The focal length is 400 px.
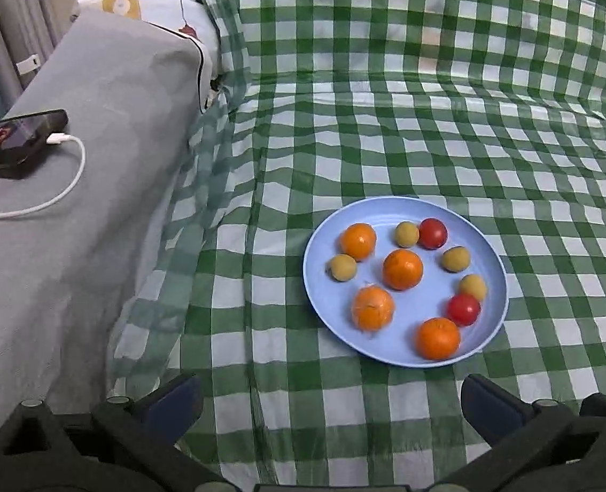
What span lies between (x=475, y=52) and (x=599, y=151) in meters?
0.28

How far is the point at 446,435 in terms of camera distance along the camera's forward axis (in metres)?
0.28

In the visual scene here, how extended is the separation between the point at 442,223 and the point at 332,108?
274 mm

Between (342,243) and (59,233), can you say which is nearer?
(59,233)

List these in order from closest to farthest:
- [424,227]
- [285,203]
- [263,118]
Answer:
1. [424,227]
2. [285,203]
3. [263,118]

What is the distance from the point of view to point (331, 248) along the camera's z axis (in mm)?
390

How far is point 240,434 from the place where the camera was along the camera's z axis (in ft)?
0.92

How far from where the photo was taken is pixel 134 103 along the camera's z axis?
373mm

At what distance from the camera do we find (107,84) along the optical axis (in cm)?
35.8

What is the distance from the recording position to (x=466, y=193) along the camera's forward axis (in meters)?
0.46

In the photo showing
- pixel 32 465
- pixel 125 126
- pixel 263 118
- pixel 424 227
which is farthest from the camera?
pixel 263 118

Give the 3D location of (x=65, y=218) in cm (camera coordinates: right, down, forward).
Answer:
(-18.3, -2.5, 26.7)

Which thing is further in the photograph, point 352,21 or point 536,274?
point 352,21

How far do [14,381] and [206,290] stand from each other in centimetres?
19.4

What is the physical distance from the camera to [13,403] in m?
0.19

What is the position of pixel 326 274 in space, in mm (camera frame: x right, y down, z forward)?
(22, 26, 371)

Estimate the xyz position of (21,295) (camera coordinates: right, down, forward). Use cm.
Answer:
(-19.2, 2.8, 21.9)

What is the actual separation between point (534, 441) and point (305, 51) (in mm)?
657

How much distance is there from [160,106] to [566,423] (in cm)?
45.6

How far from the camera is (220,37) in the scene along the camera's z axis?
53.7 centimetres

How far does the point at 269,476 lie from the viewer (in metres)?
0.26

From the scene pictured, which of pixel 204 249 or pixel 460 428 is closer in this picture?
pixel 460 428

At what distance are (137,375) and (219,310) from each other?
0.10m
